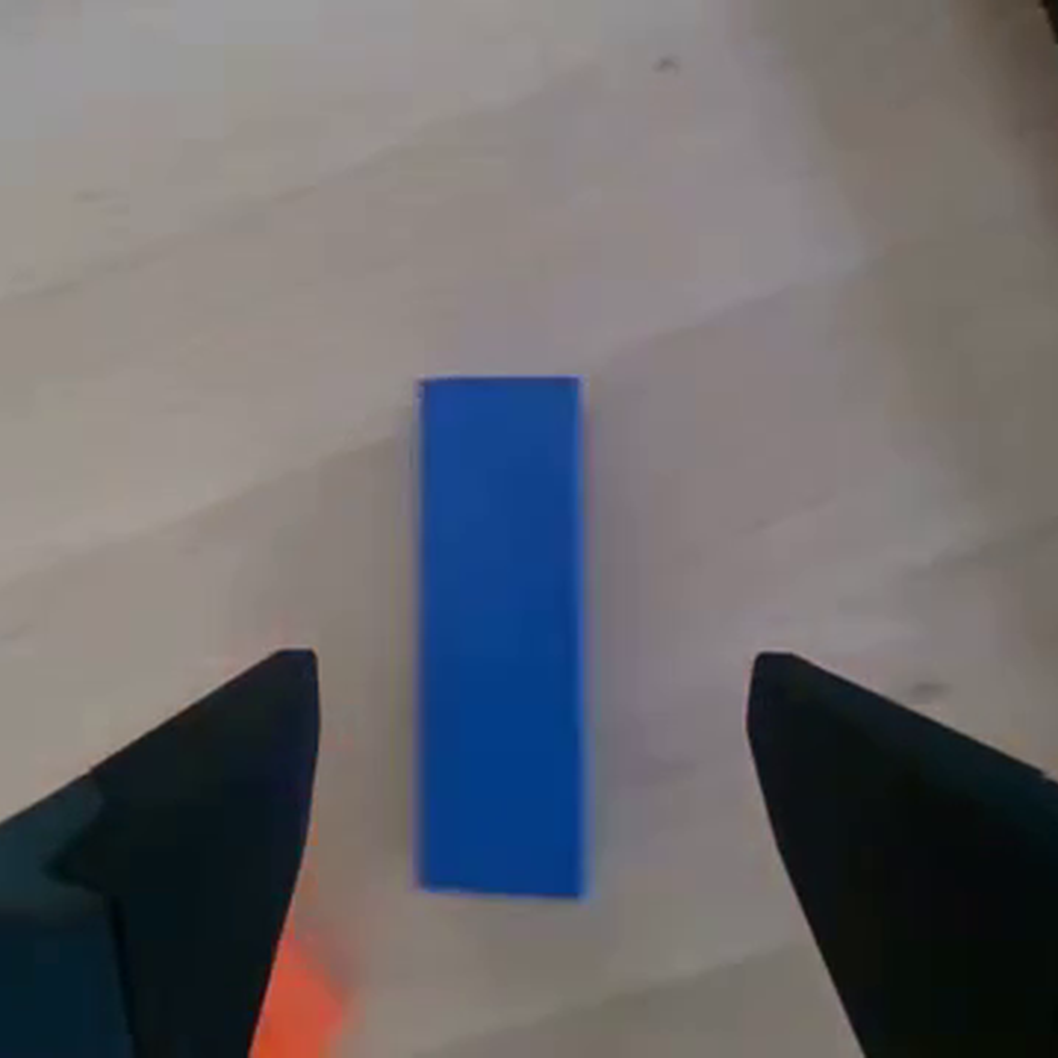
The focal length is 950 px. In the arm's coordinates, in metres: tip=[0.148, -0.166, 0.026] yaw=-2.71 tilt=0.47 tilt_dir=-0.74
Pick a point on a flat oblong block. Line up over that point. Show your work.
Flat oblong block: at (502, 635)
Where the gripper would land: (560, 670)
Gap right in the picture ≈ -0.008 m
Gap up in the picture ≈ 0.005 m
Picture right, in the arm's axes = (cos(yaw), sin(yaw)) = (cos(-2.71), sin(-2.71)) = (-0.908, -0.418)
Picture up, in the arm's axes = (-sin(yaw), cos(yaw)) = (0.418, -0.908)
Move = gap right × picture right + gap up × picture up = -0.008 × (-0.908, -0.418) + 0.005 × (0.418, -0.908) = (0.009, -0.001) m
New position = tip + move = (0.148, -0.166) + (0.009, -0.001) = (0.157, -0.167) m
Distance to move = √(0.009² + (-0.001)²) = 0.009 m
Lined up already (within 0.02 m)? 0.009 < 0.02, so yes
